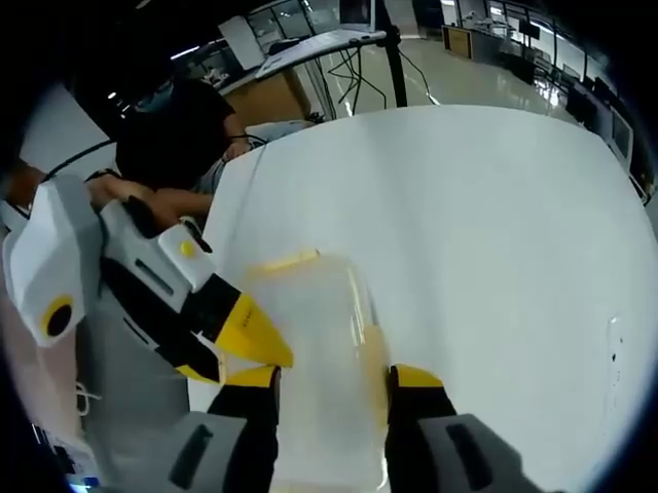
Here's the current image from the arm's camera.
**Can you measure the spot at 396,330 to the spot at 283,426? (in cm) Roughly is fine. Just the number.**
15

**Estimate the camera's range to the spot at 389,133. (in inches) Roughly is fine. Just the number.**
12

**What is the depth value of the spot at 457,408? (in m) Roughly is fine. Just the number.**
0.14

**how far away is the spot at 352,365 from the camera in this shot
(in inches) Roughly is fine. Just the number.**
7

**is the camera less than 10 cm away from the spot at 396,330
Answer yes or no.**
no

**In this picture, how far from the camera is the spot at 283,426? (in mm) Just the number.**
169

